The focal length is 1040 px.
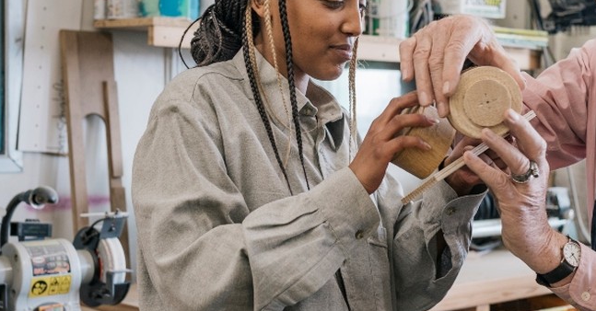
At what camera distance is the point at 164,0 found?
9.71ft

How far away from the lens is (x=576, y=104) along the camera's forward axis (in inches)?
76.7

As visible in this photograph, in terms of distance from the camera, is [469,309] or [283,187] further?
[469,309]

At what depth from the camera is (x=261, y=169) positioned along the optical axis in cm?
153

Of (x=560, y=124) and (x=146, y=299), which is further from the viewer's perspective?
(x=560, y=124)

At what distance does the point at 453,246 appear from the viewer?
162 centimetres

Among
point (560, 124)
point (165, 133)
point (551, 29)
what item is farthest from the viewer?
point (551, 29)

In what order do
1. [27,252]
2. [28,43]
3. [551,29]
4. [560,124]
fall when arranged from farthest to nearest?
[551,29] → [28,43] → [27,252] → [560,124]

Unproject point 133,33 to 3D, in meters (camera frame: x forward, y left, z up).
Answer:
(3.22, 0.50, 0.37)

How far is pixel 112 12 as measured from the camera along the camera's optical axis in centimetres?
303

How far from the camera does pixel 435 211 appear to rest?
5.33 feet

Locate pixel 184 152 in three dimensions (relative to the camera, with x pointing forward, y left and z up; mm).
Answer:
(1448, 156, 4)

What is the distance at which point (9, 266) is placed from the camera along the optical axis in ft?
8.24

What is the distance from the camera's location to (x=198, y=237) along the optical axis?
54.5 inches

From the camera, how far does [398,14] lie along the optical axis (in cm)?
347

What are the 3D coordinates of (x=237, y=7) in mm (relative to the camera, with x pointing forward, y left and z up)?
(1672, 96, 236)

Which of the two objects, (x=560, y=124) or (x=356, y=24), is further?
(x=560, y=124)

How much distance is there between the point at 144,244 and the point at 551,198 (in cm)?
242

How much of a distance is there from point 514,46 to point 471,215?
232cm

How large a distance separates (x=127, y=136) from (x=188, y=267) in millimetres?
1877

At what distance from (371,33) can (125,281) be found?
1.31 metres

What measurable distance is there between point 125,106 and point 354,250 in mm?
1753

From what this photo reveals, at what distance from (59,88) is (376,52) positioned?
100cm
